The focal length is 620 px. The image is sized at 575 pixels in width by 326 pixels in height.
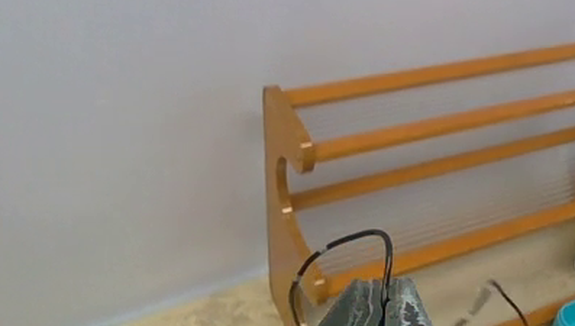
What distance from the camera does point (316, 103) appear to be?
2.018 feet

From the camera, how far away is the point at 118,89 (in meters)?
0.603

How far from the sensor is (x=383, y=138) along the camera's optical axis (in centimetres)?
56.0

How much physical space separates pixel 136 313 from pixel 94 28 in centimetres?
36.1

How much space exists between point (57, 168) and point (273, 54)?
8.91 inches

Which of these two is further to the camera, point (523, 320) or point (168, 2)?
point (523, 320)

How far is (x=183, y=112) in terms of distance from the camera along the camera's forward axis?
0.642m

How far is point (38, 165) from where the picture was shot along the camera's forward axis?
0.620 meters

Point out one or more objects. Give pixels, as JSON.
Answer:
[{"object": "thin black cable", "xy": [387, 241]}]

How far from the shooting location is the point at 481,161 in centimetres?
75.2

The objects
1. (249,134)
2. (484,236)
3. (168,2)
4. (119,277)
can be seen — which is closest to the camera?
(168,2)

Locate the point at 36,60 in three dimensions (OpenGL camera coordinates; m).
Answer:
(-0.199, 0.083, -0.563)

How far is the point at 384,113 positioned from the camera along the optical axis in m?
0.695

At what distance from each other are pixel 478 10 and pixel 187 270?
46.0cm

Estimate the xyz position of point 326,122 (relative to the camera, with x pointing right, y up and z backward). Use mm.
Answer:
(44, 43, -672)

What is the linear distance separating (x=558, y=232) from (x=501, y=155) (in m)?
0.194

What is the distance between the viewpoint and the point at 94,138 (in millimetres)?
625

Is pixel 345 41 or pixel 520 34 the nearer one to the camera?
pixel 345 41
